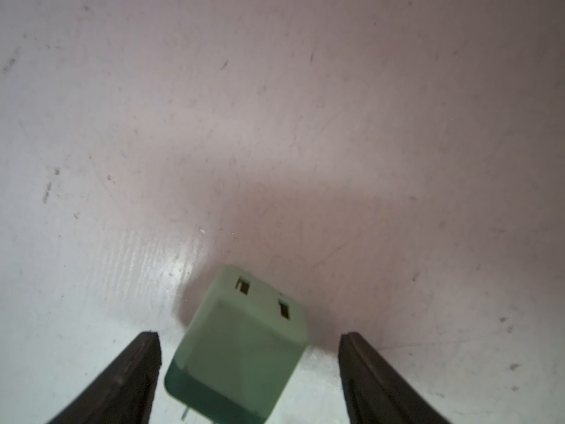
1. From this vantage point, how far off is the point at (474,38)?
92 mm, roughly.
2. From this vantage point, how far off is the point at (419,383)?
112 mm, roughly.
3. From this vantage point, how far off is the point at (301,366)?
111 mm, roughly.
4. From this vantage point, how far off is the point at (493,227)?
102 mm, roughly.
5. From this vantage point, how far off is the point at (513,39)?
92 mm, roughly.
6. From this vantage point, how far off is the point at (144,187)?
97 mm, roughly.
